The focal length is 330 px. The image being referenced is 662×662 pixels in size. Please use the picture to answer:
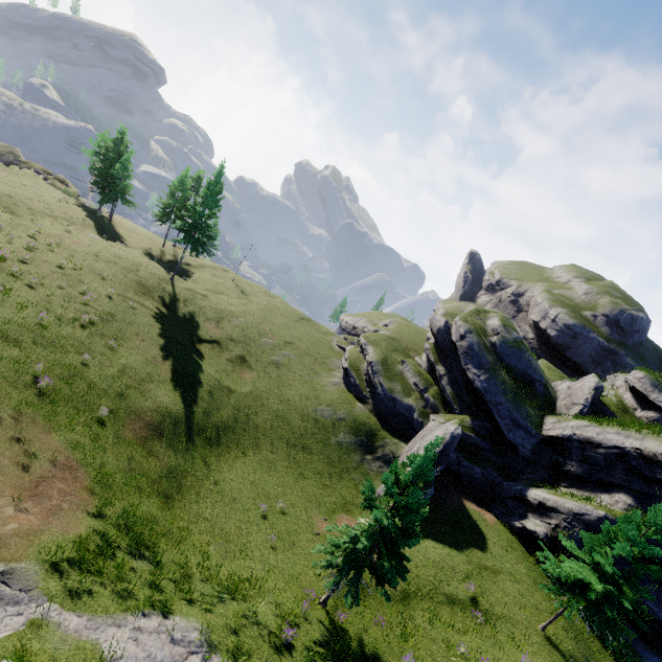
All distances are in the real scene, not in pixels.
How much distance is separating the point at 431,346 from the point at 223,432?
25.7 metres

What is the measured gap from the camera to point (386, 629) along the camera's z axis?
17628 millimetres

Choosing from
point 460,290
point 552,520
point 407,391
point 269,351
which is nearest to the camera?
point 552,520

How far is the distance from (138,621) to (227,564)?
7.49 m

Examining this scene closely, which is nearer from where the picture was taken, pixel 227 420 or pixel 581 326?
pixel 227 420

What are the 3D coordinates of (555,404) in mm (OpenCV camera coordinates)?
(22043, 7198, 32972)

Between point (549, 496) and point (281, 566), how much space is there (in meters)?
20.5

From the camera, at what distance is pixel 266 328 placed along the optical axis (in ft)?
146

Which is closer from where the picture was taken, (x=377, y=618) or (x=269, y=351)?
(x=377, y=618)

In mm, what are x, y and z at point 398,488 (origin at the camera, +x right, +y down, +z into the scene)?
(3129, 7302, 15487)

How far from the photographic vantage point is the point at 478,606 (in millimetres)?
20302

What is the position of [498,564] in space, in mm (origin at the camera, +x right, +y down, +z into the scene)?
(11686, 16321, 23489)

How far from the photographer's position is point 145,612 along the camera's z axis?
11274 mm

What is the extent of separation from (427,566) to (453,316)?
26873mm

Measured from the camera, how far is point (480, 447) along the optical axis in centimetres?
3237

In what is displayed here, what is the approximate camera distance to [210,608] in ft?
42.8

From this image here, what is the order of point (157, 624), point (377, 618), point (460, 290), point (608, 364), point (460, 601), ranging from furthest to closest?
point (460, 290) > point (608, 364) > point (460, 601) > point (377, 618) > point (157, 624)

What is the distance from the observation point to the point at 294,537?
70.8 ft

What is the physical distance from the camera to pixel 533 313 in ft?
178

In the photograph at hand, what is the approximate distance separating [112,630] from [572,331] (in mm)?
56859

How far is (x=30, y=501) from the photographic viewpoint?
41.2 feet

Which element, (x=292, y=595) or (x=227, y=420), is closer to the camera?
(x=292, y=595)

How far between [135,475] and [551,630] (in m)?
25.6
